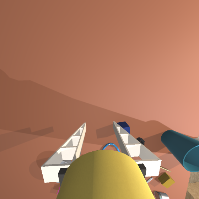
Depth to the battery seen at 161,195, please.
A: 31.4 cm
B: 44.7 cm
A: 31.4 cm
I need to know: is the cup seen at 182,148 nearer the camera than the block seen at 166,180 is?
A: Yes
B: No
A: Yes
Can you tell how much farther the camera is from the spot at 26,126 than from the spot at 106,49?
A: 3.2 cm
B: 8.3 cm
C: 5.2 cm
A: 3.2 cm
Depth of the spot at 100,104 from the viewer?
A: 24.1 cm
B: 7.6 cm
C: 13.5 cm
A: 24.1 cm
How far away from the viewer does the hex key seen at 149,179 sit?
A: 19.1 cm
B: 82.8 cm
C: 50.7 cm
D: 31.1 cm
D: 31.1 cm
